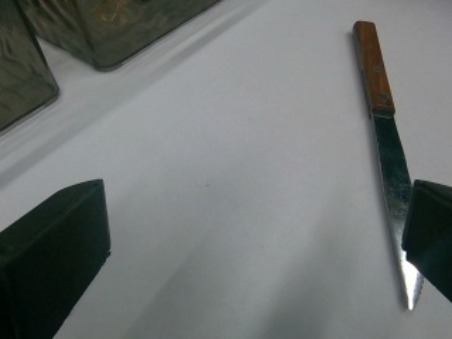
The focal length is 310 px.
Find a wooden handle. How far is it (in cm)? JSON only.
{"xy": [372, 67], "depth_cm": 19.9}
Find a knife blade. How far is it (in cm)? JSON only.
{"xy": [396, 187], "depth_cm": 14.8}
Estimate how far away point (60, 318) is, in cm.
6.5
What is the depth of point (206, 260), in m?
0.13
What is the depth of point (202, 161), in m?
0.16
